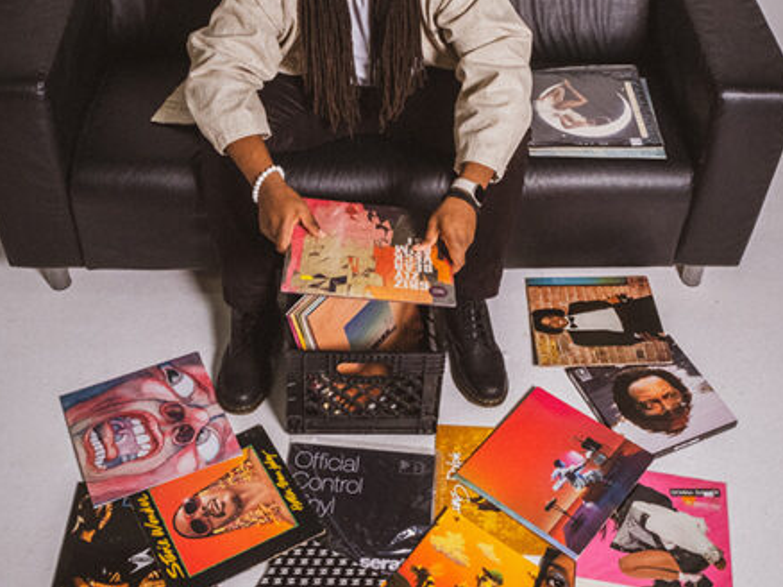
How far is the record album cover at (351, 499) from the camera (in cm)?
163.3
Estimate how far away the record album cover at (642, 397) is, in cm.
179.5
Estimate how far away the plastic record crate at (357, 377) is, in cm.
164.5
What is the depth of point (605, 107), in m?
1.919
